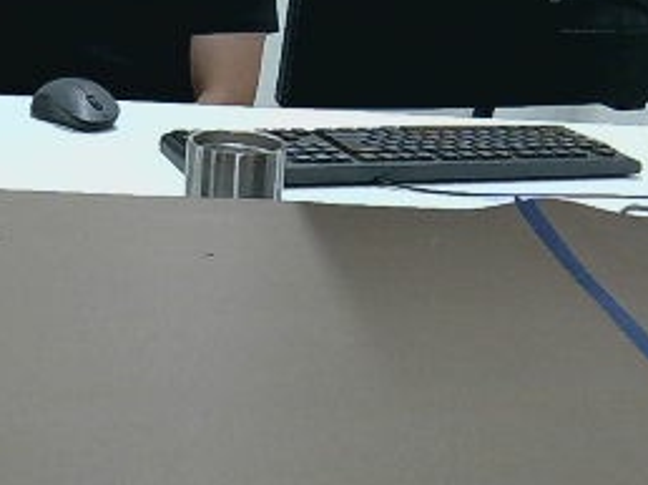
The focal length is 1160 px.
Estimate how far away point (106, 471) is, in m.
0.357
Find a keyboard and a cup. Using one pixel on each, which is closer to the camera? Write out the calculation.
Keyboard: at (498, 149), depth ≈ 111.3 cm
Cup: at (229, 162), depth ≈ 65.2 cm
Compare the depths: 65.2 < 111.3
Closer to the camera: cup
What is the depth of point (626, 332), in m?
0.486
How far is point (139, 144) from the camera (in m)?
1.116
